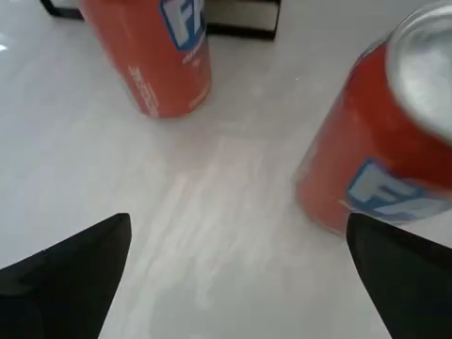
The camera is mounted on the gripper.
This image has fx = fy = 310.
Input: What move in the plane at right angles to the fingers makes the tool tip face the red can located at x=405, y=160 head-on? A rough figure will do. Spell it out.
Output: right by five centimetres, then up by three centimetres
